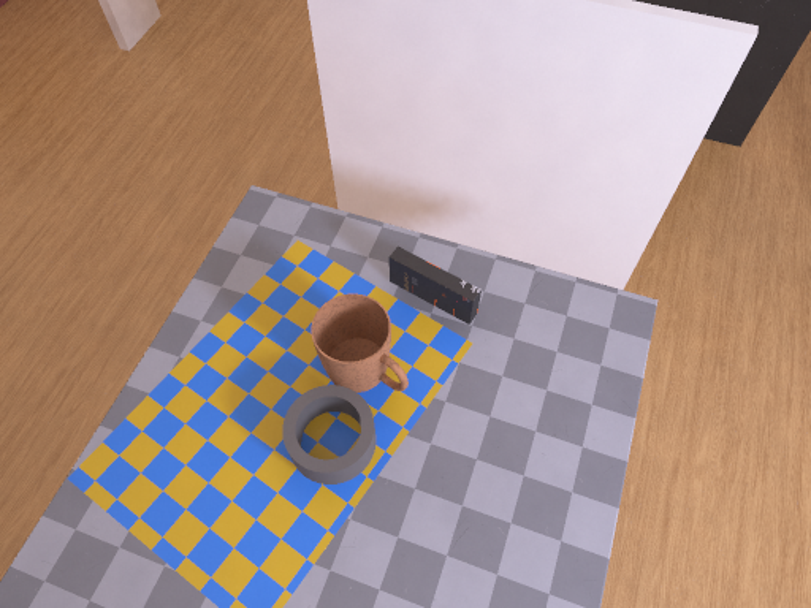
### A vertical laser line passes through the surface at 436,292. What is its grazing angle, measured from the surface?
1°

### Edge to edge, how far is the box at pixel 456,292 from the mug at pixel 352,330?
0.084 m

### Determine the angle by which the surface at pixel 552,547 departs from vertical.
90°

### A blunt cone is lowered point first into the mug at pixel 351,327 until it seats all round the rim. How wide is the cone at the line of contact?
0.088 m

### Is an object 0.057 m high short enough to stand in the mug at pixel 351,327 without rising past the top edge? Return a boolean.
True

